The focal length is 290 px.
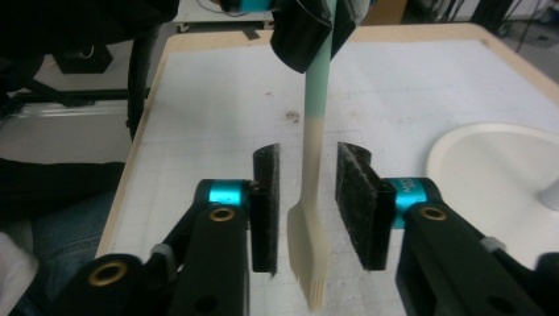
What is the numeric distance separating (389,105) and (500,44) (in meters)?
0.286

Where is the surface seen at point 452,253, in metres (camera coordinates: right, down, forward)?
(0.034, 0.019, 0.056)

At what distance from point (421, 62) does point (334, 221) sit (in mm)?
314

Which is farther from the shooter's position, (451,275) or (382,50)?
(382,50)

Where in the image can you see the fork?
[314,173]

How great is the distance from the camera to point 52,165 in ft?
0.958

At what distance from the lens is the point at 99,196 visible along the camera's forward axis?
333mm

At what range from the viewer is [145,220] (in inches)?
9.66

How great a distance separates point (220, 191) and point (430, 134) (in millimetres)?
304

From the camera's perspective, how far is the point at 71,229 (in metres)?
0.307

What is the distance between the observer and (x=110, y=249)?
228mm

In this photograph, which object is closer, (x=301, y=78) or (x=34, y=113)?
(x=301, y=78)

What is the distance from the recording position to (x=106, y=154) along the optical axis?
45.31 inches

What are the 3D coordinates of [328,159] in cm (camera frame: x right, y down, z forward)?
(5.0, 0.3, 29.3)

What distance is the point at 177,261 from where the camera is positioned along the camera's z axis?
0.070m

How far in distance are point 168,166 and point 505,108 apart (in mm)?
404

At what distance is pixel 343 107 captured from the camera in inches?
13.81

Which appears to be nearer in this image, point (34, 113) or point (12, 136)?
point (12, 136)
